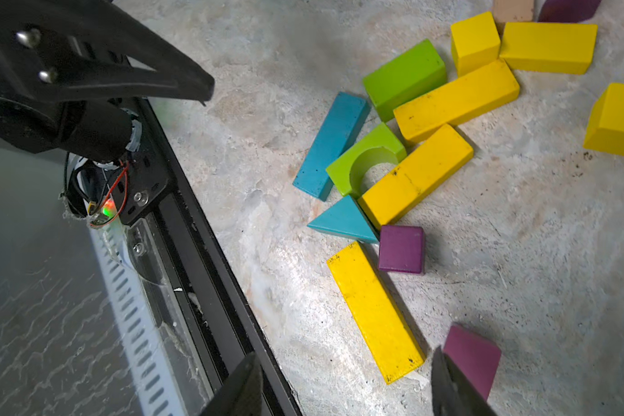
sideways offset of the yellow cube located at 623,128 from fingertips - 7.0 in right.
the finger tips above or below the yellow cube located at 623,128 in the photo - Below.
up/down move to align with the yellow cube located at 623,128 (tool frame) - 1.5 in up.
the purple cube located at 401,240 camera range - 8.5 in.
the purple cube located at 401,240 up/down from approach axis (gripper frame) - 1.3 in down.
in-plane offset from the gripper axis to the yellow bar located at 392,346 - 1.4 in right; 3.7 in down.
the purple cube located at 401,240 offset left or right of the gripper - 1.7 in right.
